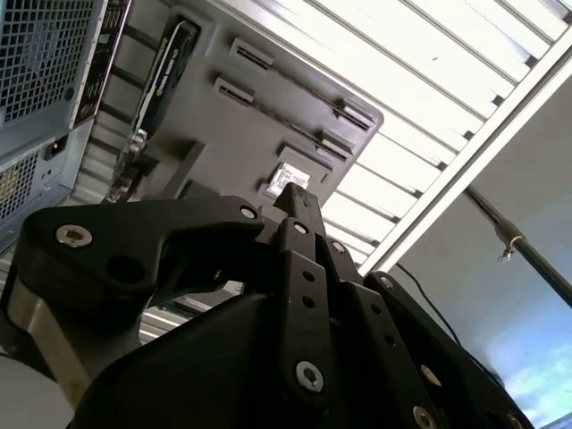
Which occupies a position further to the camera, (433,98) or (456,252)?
(456,252)

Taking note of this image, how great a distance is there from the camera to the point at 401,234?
43.0cm

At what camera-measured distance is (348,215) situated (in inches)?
16.21

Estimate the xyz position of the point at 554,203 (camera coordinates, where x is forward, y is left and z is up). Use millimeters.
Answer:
(1277, -984, 39)

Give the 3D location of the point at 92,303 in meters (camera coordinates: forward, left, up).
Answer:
(0.065, 0.036, -0.017)

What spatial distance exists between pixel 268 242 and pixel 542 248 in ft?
5.37

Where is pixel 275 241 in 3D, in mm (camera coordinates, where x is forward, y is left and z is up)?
(113, 3, -9)

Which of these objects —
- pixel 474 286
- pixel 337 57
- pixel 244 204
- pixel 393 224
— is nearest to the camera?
pixel 244 204

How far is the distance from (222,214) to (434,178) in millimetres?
339

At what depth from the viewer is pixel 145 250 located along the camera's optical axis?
0.08 meters

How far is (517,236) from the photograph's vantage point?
523 mm

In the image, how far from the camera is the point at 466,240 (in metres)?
1.40

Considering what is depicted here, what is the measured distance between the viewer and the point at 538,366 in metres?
1.84

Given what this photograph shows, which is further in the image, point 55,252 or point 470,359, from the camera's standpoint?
point 470,359

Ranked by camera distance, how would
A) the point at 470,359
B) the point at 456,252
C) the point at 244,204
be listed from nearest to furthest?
the point at 470,359, the point at 244,204, the point at 456,252

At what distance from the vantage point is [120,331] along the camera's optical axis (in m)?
0.07

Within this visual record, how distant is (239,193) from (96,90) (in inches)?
6.51

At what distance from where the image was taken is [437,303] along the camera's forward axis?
158.5 centimetres

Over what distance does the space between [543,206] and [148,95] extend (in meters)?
1.47

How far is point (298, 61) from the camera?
318 millimetres

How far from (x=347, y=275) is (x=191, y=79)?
279 mm

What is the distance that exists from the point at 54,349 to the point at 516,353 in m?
2.21

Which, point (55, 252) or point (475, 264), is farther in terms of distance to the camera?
point (475, 264)
